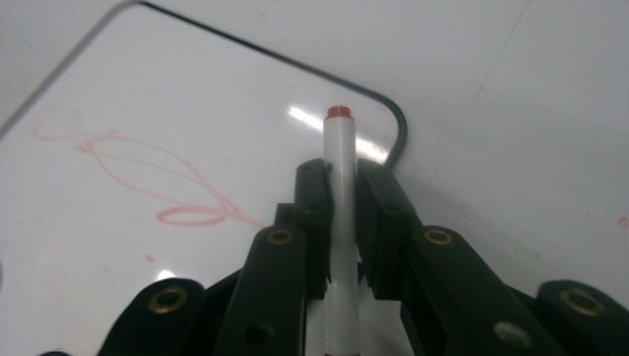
| d_depth(the surface at (322,200), the surface at (123,331)) | 3.3 centimetres |
| viewer distance to the surface at (73,76) | 19.1 centimetres |
| the surface at (112,95) distance from lens | 17.7 centimetres |
